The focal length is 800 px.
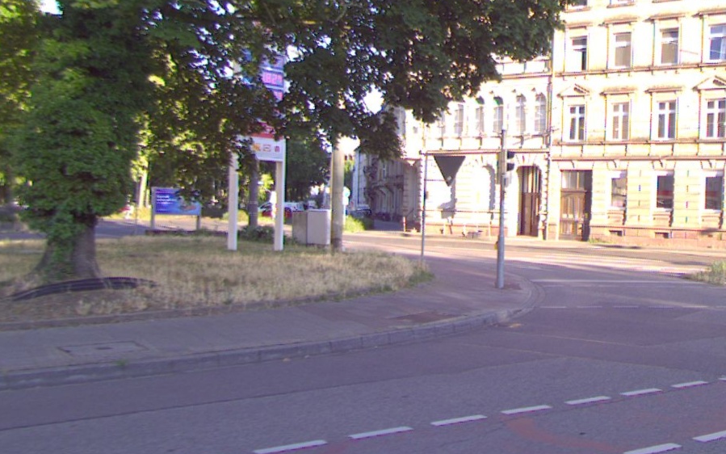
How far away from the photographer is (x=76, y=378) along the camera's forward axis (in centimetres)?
837

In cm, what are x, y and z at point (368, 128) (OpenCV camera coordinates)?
(16, -199, 1697)

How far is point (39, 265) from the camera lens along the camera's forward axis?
12.3 metres

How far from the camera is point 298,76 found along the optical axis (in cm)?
1442

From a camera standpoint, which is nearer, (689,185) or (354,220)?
(689,185)

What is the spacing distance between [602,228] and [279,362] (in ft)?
118

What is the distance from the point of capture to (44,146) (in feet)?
39.0

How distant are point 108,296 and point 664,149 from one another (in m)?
34.4

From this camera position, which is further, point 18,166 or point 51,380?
point 18,166

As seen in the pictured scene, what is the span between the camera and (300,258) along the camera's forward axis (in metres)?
19.7

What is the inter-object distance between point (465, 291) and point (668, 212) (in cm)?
2760

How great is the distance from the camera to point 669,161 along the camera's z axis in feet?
130

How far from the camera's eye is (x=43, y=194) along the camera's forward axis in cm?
1203

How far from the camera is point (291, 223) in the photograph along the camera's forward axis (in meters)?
28.7

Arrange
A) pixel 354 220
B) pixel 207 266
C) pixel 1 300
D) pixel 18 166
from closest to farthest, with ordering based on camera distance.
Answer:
1. pixel 1 300
2. pixel 18 166
3. pixel 207 266
4. pixel 354 220

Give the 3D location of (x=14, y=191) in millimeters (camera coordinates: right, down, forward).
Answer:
(-4778, -486, 12263)

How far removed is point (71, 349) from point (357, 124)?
30.6 ft

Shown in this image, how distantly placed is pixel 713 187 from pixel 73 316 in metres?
38.1

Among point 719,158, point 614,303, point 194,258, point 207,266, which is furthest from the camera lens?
point 719,158

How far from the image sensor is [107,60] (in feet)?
40.0

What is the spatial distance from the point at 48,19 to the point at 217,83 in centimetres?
536

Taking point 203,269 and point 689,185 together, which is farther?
point 689,185

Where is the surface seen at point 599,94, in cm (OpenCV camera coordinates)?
(1291, -700, 4237)
